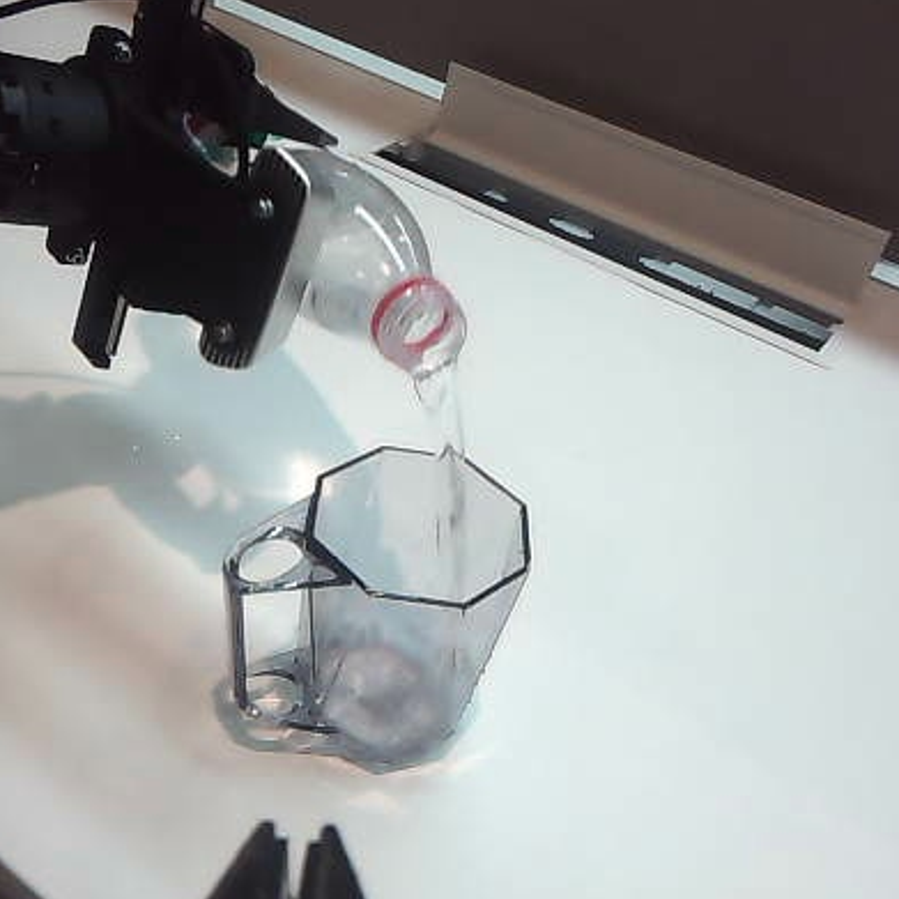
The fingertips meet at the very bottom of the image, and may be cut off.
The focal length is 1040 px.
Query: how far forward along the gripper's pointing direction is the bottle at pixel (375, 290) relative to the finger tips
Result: 0.275 meters
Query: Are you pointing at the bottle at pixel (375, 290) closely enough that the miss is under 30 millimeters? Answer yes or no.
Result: no
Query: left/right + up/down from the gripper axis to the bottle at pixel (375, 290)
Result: left 0.004 meters, down 0.056 meters
